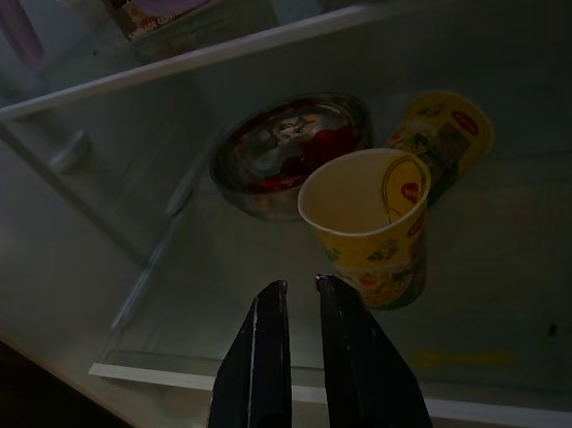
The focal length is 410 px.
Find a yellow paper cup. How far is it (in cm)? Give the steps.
Location: (445, 128)
Endpoints: (410, 106), (468, 167)
Apparent size = √((468 - 410)² + (167 - 106)²) = 84 px
Real size ≈ 7.5 cm
Depth = focal length × real size / apparent size = 410 × 7.5 / 84 = 36.6 cm
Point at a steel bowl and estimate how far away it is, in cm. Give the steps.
Location: (261, 164)
Endpoints: (234, 205), (343, 94)
Apparent size = √((343 - 234)² + (205 - 94)²) = 156 px
Real size ≈ 17.1 cm
Depth = focal length × real size / apparent size = 410 × 17.1 / 156 = 44.9 cm
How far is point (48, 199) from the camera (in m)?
0.370
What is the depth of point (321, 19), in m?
0.215
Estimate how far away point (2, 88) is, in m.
0.336
